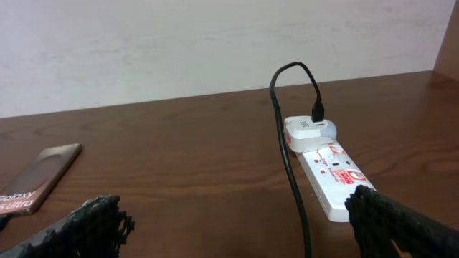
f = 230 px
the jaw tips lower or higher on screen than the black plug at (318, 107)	lower
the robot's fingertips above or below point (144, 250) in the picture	above
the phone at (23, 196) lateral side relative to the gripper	left
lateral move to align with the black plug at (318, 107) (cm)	right: 12.7
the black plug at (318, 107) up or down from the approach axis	down
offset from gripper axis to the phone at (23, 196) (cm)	left: 30.4 / down: 16.3
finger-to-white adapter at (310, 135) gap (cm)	26.2
